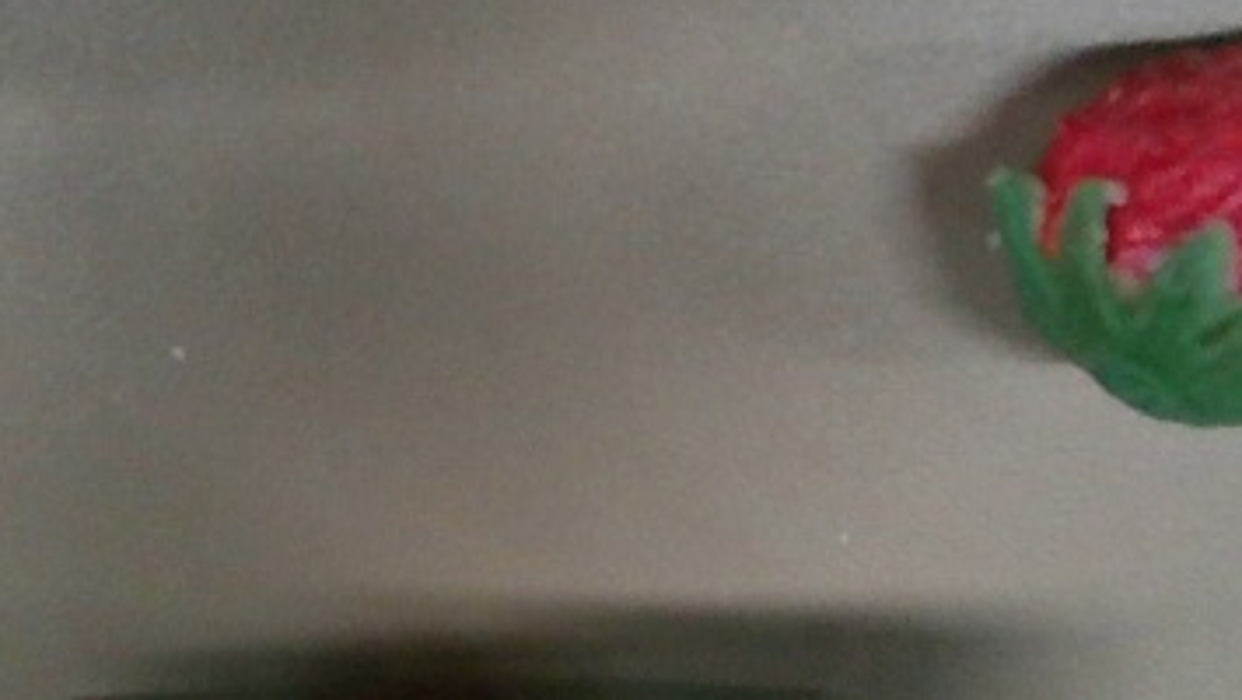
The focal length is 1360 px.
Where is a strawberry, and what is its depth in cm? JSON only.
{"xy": [1219, 239], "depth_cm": 9.9}
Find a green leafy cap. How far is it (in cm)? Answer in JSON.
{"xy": [1187, 348], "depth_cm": 10.2}
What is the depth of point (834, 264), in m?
0.126
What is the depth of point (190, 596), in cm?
14.1
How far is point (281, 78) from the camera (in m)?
0.120
